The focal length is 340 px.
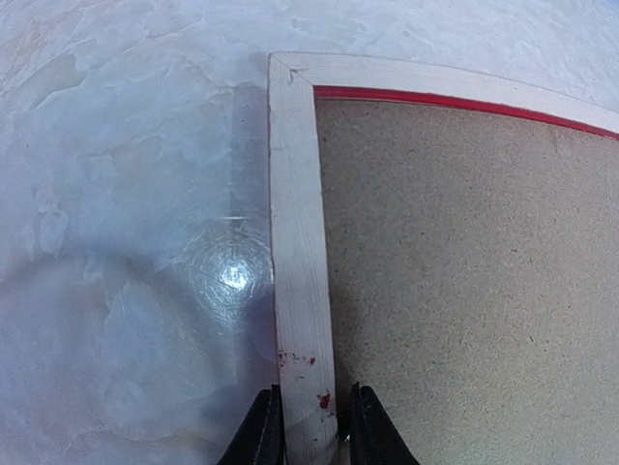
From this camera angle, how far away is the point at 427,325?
4.23 inches

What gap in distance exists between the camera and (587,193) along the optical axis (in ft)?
0.42

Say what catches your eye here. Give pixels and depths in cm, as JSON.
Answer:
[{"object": "wood rail", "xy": [295, 214], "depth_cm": 10.9}]

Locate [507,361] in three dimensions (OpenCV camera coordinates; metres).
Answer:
(0.074, 0.048, 0.108)

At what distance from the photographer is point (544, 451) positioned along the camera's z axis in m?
0.10

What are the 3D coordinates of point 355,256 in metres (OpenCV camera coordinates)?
(0.015, 0.007, 0.110)

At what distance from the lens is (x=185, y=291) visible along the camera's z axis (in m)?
0.11

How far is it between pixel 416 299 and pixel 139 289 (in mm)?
94

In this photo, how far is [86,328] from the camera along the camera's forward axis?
0.10 metres

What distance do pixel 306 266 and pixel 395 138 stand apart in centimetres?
5.8

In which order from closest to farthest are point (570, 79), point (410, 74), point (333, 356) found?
point (333, 356) → point (410, 74) → point (570, 79)

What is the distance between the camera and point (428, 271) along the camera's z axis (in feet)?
0.36

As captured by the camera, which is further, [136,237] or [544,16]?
[544,16]

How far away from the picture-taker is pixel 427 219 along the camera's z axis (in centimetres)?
11.5

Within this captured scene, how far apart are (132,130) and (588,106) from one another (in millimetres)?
231

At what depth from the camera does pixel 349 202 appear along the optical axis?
0.11m

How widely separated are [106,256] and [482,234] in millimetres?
137

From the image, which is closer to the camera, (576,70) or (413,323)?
(413,323)
